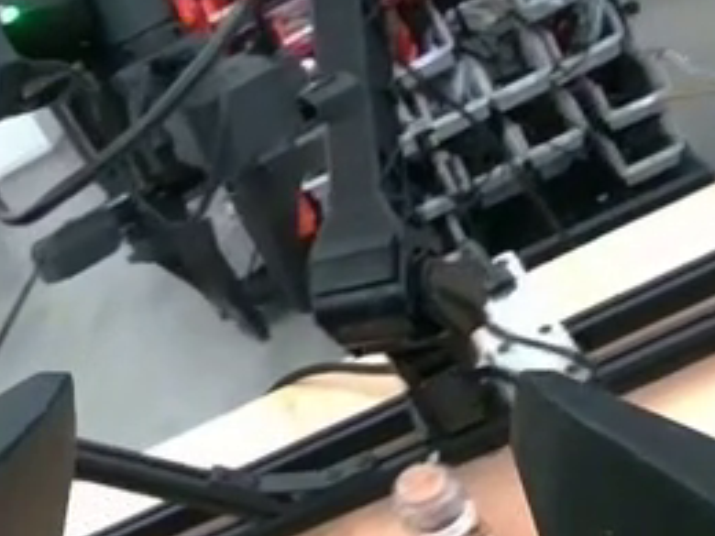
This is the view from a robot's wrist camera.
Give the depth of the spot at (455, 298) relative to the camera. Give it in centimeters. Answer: 54.2 cm.
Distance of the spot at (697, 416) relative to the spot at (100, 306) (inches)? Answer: 124.3 in.
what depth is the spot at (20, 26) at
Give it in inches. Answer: 13.7 in.
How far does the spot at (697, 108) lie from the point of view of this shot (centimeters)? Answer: 271.2 cm.
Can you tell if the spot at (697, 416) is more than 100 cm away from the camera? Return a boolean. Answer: False
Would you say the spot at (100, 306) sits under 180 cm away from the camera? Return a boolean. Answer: False
